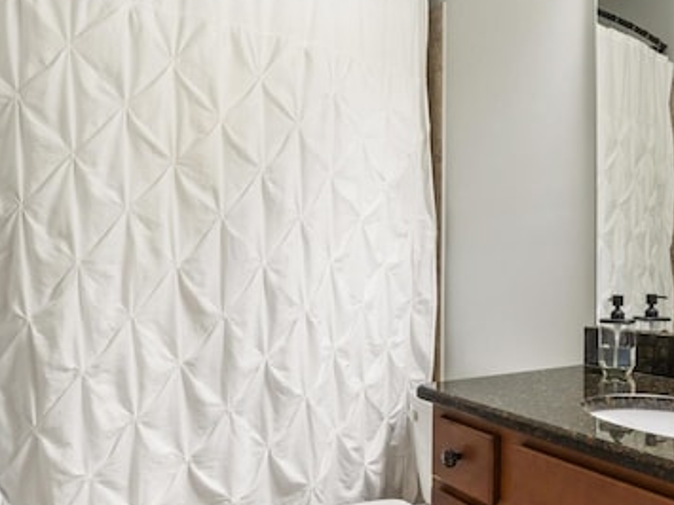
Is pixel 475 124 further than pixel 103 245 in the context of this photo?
Yes

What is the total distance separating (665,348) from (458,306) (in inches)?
33.7

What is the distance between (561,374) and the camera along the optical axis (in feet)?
4.59

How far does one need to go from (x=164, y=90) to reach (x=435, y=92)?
0.99 m

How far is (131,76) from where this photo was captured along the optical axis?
1.70 metres

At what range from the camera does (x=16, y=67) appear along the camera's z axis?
159 cm

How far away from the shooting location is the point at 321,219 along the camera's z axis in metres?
1.92

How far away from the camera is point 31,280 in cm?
157

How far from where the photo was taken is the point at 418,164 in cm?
213

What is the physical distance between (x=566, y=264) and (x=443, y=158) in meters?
0.71

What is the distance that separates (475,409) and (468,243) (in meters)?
1.07

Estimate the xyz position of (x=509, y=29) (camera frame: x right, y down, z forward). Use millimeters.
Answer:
(570, -723, 1855)

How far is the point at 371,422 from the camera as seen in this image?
1.98 meters

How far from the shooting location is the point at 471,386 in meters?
1.23

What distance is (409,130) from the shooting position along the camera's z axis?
2.13 metres

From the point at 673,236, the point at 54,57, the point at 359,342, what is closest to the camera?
the point at 673,236

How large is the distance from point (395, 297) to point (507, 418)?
1.08 metres

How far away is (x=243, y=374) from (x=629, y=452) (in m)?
1.24

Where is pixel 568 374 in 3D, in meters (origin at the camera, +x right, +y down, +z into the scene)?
(0.60, 0.32, 1.40)

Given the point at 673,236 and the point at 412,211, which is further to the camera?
the point at 412,211

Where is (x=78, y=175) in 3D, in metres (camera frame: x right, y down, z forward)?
(-0.66, -0.20, 1.62)

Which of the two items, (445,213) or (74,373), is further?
(445,213)

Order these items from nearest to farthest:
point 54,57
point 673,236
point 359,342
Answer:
point 673,236 < point 54,57 < point 359,342
